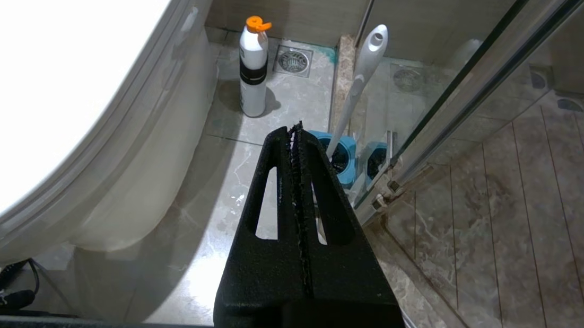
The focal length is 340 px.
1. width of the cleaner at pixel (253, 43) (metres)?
0.055 m
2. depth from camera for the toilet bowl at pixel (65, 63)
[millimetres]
350 mm
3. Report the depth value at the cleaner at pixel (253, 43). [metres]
0.647 m
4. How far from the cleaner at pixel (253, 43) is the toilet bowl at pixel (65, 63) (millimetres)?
373 mm
